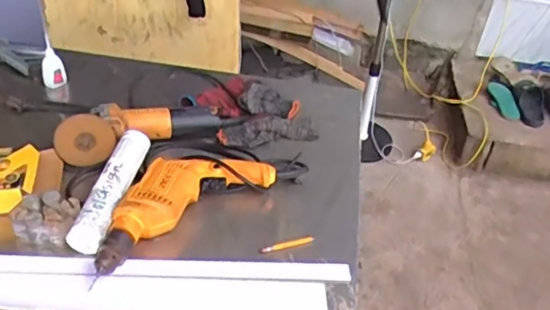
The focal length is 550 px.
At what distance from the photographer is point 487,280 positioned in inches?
69.97

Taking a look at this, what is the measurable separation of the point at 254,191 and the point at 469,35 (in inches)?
68.96

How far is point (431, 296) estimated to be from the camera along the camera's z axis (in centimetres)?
172.2

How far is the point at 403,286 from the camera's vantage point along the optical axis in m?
1.86

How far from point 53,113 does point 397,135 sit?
5.192 feet

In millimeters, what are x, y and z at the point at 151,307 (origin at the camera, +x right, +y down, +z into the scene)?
(-161, 199, 720)

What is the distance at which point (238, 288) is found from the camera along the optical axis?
29.56 inches

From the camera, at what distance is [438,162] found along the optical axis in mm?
2175

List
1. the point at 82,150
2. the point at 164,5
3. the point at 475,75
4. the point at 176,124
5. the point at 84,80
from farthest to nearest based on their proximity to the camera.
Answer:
the point at 475,75, the point at 164,5, the point at 84,80, the point at 176,124, the point at 82,150

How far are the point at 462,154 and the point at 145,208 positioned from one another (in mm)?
1650

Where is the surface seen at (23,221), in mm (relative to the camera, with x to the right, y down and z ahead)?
(-354, 94, 775)

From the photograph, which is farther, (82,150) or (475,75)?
(475,75)

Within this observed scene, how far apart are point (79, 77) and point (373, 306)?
1.05 meters

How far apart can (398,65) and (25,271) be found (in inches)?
80.13

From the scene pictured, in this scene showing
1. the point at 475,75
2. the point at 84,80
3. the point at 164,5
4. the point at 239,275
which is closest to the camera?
the point at 239,275

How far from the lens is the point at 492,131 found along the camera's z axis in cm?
216.7

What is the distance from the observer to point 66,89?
1107 mm

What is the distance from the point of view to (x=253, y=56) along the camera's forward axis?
248.0 centimetres

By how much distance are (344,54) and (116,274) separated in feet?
5.76

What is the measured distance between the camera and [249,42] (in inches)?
94.38

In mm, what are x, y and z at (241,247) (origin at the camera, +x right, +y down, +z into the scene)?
(-51, 142, 850)

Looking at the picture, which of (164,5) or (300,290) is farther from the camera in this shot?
(164,5)

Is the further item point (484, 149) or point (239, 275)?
point (484, 149)
